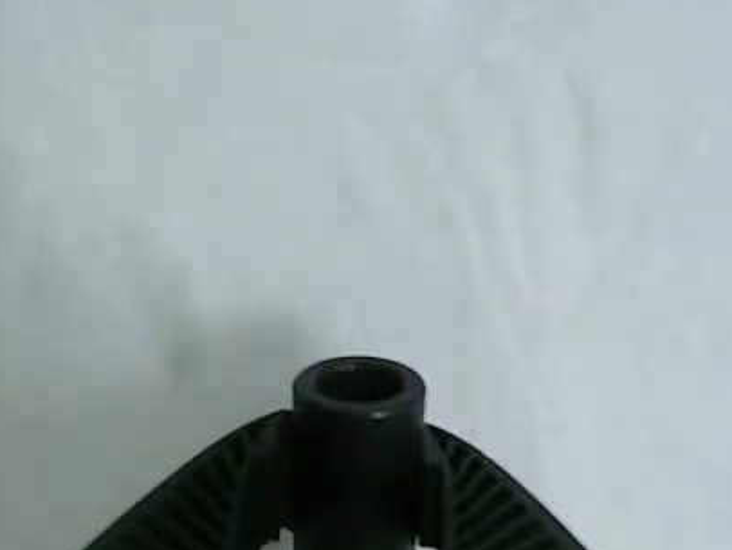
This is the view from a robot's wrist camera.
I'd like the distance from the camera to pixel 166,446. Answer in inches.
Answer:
5 inches or so.
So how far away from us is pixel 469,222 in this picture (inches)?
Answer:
It's about 6 inches away.
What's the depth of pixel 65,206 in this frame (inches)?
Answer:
Pixel 65,206 sits about 6 inches away.
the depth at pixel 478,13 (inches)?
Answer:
6 inches or so.
